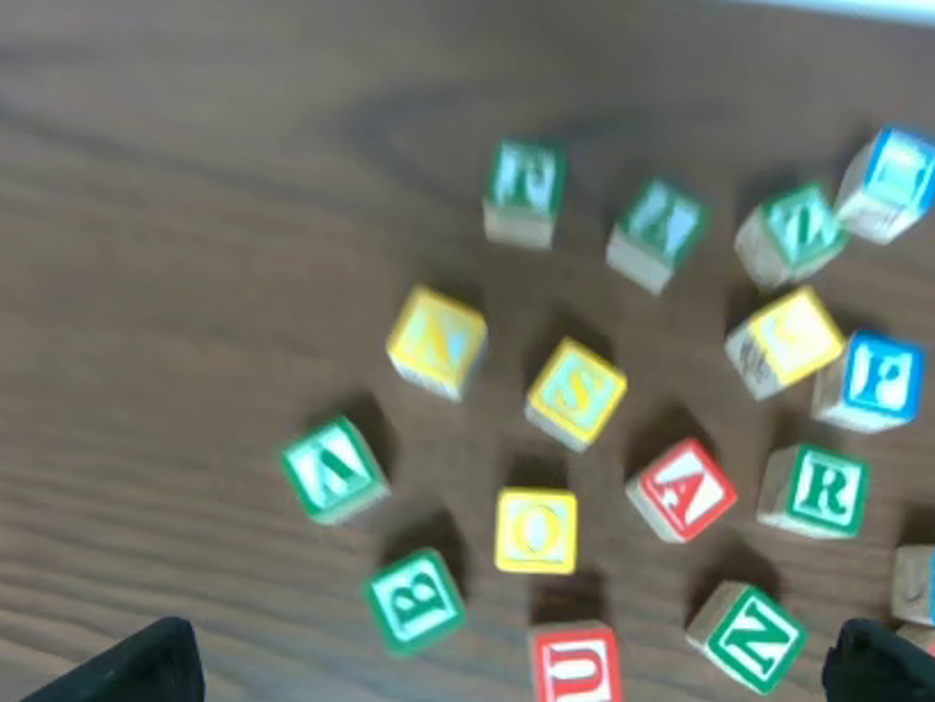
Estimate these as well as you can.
**Question:** Put a dot at the midpoint of the cube at [681, 492] and the yellow block at [535, 512]: is the cube at [681, 492] to the dot's left or right?
(A) right
(B) left
**Answer:** A

**Question:** Excluding the object nearer the right edge of the view, which one remains, the cube at [681, 492] or the yellow block at [535, 512]?
(A) the yellow block
(B) the cube
**Answer:** A

